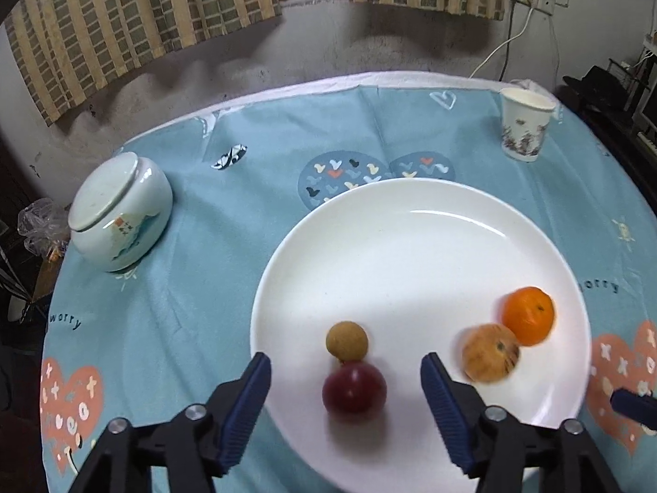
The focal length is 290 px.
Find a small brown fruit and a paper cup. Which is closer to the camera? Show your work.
Small brown fruit: pixel (347, 340), depth: about 17.9 cm
Paper cup: pixel (523, 124), depth: about 24.8 cm
Compare the depths: 17.9 < 24.8
Closer to the camera: small brown fruit
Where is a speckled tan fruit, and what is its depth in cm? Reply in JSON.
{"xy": [491, 353], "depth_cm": 15.6}
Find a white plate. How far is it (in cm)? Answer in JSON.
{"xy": [418, 247], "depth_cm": 23.3}
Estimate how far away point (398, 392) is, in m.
0.183
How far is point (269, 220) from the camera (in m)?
0.260
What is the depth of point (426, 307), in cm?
21.0
